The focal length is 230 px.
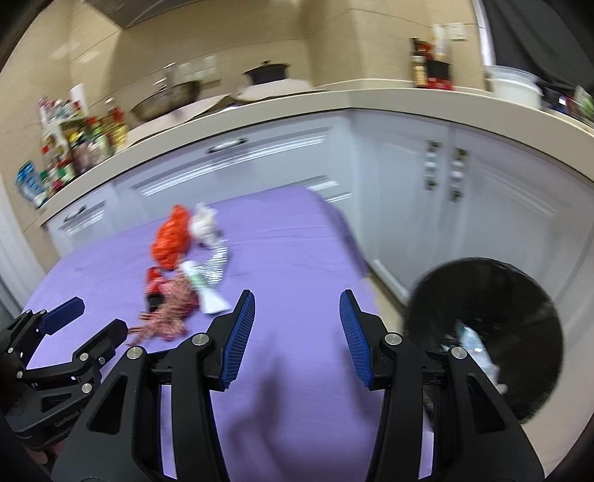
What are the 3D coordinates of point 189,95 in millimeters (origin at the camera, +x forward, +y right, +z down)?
(665, -406, -545)

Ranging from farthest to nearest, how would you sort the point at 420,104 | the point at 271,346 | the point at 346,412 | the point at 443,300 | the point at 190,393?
the point at 420,104, the point at 443,300, the point at 271,346, the point at 346,412, the point at 190,393

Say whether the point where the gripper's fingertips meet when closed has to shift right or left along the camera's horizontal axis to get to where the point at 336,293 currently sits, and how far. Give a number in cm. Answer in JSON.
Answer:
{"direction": "right", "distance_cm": 3.4}

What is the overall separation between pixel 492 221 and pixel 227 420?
1.658 feet

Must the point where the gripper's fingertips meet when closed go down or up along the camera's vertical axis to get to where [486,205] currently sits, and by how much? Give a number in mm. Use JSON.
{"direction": "up", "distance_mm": 103}

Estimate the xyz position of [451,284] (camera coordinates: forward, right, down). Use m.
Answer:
(0.304, 0.247, 0.071)

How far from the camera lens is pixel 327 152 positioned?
0.73 metres

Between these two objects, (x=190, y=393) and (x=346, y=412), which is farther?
(x=346, y=412)

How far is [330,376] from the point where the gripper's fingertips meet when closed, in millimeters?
65

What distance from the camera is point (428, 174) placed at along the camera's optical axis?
1.430 feet

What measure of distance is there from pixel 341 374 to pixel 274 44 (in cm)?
135.6

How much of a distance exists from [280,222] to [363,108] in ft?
1.65

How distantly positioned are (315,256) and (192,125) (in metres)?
0.54

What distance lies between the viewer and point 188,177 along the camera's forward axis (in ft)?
2.04

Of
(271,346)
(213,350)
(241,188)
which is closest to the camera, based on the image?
(213,350)

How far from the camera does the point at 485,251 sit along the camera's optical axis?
0.36 m

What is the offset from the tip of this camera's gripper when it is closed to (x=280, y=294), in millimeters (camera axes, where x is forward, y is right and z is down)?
(84, -18, 15)

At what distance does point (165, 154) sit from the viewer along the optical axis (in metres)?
0.55

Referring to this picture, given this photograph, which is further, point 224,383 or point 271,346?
point 271,346

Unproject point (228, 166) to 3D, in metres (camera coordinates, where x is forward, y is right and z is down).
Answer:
(0.644, -0.210, -0.222)

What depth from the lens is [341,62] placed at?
2.418 feet

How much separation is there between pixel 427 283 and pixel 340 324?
18.5 centimetres

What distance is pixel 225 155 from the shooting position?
2.057ft

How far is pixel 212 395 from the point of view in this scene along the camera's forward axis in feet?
0.45

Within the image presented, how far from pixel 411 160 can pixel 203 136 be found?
56.3 cm

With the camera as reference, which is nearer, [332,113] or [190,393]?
[190,393]

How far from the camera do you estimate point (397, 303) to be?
0.83 meters
